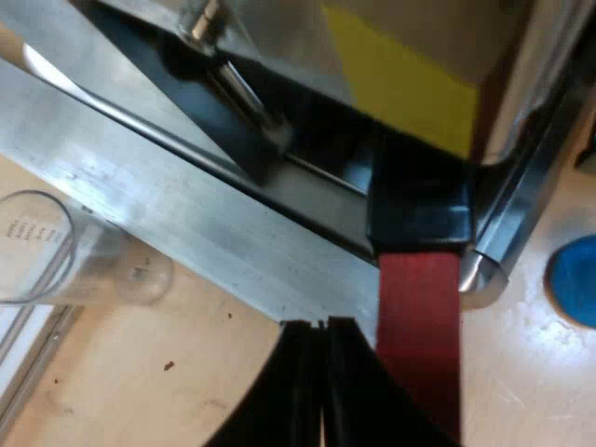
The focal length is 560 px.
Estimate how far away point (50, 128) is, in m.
0.33
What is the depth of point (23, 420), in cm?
36.0
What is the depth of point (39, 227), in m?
0.26
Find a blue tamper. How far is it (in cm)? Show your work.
Position in the image: (575, 291)
Edge pixels: (570, 242), (570, 318)
Span in the image = 318 - 242 = 76 px
Physical span ≈ 4.1 cm
Depth = focal length × physical span / span in the image = 560 × 4.1 / 76 = 30.2 cm
